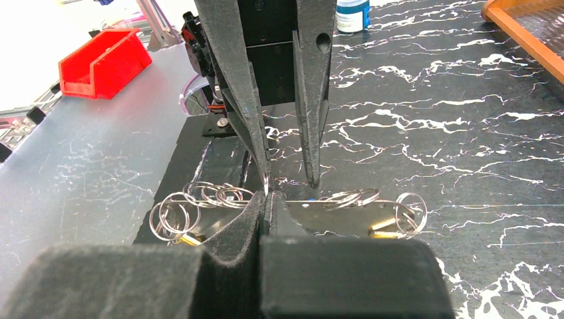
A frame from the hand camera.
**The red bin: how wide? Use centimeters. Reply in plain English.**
The red bin is approximately 19.9 centimetres in width.

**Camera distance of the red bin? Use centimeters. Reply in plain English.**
The z-distance from the camera to the red bin is 56.8 centimetres.

